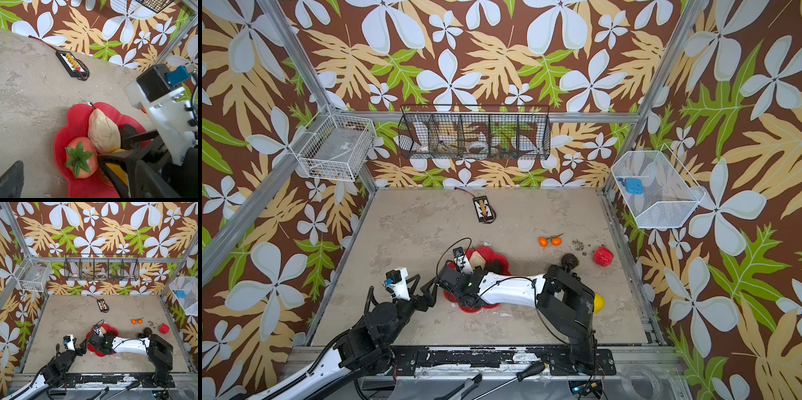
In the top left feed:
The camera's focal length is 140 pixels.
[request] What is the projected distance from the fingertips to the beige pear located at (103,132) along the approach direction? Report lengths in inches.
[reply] Approx. 5.5 in.
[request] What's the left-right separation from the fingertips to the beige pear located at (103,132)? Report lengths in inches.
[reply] Right by 1.9 in.
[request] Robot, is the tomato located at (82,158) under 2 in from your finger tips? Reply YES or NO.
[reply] NO.
